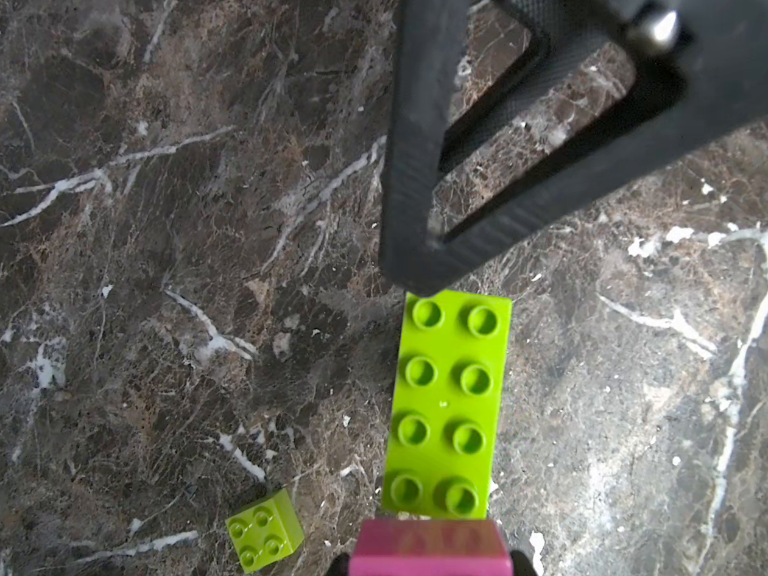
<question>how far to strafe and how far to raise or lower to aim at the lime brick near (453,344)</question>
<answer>Right 0.9 centimeters, up 3.3 centimeters</answer>
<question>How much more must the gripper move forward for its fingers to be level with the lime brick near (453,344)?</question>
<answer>4.3 centimeters</answer>
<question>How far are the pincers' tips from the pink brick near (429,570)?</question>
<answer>2.6 centimeters</answer>
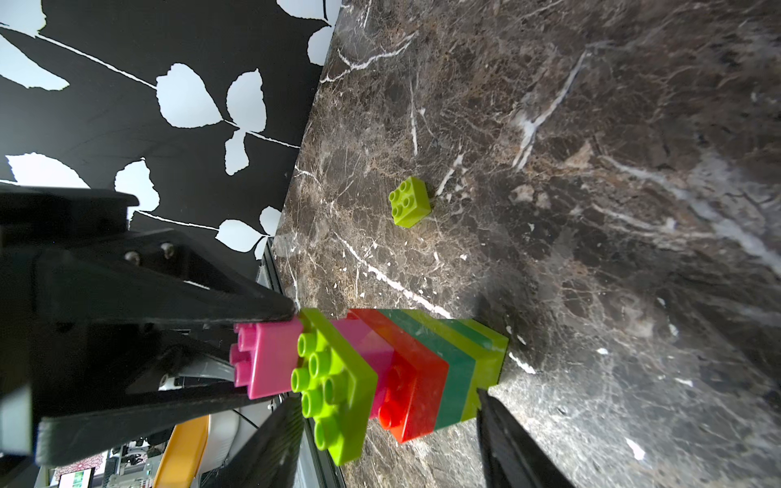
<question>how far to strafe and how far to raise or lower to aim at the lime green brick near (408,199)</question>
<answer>Right 1.7 centimeters, up 1.8 centimeters</answer>
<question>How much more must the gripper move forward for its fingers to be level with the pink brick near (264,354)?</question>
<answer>2.6 centimeters</answer>
